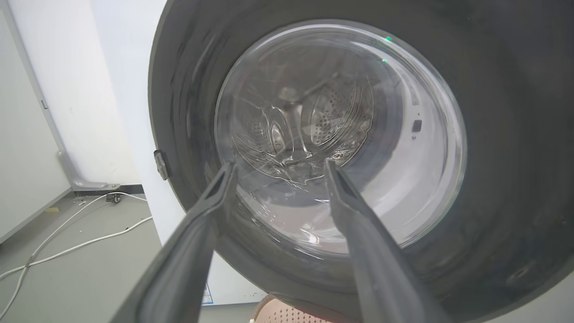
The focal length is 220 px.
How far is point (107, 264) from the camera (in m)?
0.700
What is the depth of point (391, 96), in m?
0.372
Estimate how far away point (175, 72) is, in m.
0.295
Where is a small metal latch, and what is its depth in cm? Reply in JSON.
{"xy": [158, 154], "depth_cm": 33.5}
